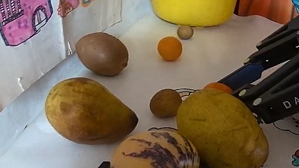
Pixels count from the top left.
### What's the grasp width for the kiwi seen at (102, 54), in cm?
roughly 6.3 centimetres

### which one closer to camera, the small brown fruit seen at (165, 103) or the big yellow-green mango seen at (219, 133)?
the big yellow-green mango

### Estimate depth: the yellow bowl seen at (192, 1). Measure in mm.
roughly 413 millimetres

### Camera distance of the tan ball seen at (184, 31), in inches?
roughly 16.2 inches

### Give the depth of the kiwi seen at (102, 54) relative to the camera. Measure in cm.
roughly 28.1 centimetres

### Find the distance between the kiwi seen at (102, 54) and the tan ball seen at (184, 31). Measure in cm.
roughly 18.4 centimetres

